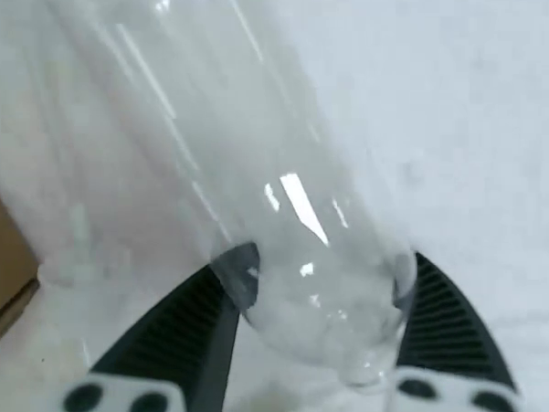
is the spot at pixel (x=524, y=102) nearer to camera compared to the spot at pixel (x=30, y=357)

Yes.

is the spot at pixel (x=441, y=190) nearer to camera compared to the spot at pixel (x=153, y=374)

No.

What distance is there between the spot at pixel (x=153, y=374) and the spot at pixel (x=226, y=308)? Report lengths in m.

~0.034 metres.

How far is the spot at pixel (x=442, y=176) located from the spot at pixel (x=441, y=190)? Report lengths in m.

~0.005 metres.

